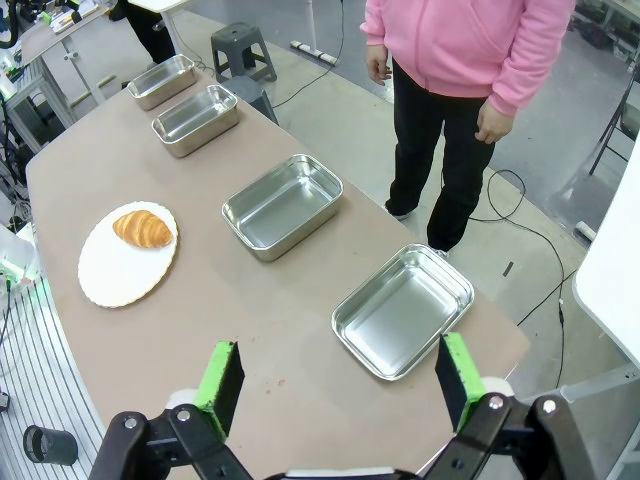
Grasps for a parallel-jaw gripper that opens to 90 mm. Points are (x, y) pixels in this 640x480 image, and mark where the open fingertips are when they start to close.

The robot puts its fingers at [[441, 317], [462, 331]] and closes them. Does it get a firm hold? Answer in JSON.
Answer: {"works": true}

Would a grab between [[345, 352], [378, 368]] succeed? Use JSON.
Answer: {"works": false, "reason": "too_narrow"}

